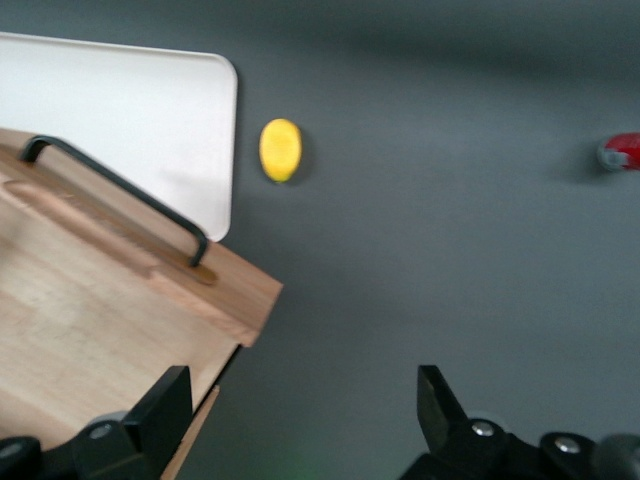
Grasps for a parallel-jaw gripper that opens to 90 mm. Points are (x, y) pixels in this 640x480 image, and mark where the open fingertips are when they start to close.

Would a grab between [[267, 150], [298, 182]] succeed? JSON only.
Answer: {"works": false, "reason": "finger_hits_object"}

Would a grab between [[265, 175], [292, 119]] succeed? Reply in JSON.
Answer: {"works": true}

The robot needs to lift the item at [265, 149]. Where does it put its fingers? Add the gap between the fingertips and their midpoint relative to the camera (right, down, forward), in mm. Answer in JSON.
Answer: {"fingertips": [[257, 152], [308, 152]], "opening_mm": 74, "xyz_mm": [-60, -126, 551]}

